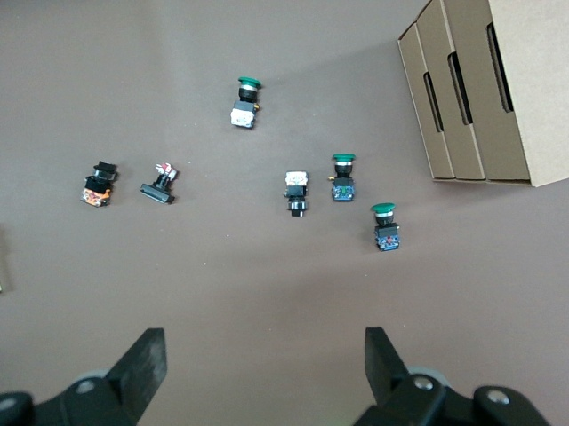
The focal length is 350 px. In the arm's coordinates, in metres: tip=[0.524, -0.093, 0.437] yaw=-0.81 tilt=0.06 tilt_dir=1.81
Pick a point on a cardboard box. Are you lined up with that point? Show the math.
Cardboard box: pixel (484, 61)
Going straight down, the gripper lands at: (290, 225)
Gap right in the picture: about 0.214 m
Gap up in the picture: about 0.199 m
Picture right, in the arm's axes = (cos(yaw), sin(yaw)) = (cos(-0.81), sin(-0.81)) = (0.689, -0.724)
Picture up, in the arm's axes = (-sin(yaw), cos(yaw)) = (0.724, 0.689)
Move = gap right * picture right + gap up * picture up = 0.214 * (0.689, -0.724) + 0.199 * (0.724, 0.689) = (0.292, -0.018) m
New position = tip + move = (0.524, -0.093) + (0.292, -0.018) = (0.816, -0.111) m
Length of the move = sqrt(0.292^2 + (-0.018)^2) = 0.293 m
Lined up (within 0.02 m)? 0.293 >= 0.02, so no
